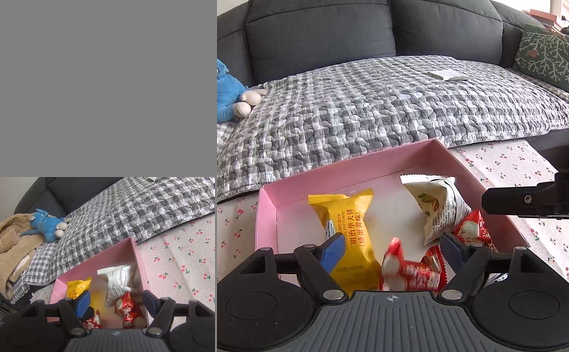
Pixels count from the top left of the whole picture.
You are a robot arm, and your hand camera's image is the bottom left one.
Question: what's the real distance the loose red snack seen at <129, 312> to point <23, 303>
A rough figure will do.
Answer: about 86 centimetres

Question: Taking depth into account, what's the distance between point <152, 191> and the pink box seen at <99, 258>? A rough figure will do.
Answer: about 22 centimetres

Question: Report the point-to-point distance between point <93, 178> and point <160, 196>. A rough figure will do.
Answer: about 54 centimetres

Question: Tell me if the pink box seen at <99, 258> is nearer to the camera than 70 centimetres. Return a boolean.
Answer: true

Question: how far is point <109, 233> from point <211, 321> in real life
A rough figure will do.
Answer: about 31 centimetres

Question: Which is nearer to us in this shot, point <109, 233> or the loose red snack seen at <129, 312>?
Answer: the loose red snack seen at <129, 312>

Question: What is the distance between the camera and point <205, 206>? A rough figure will do.
Answer: about 22 centimetres

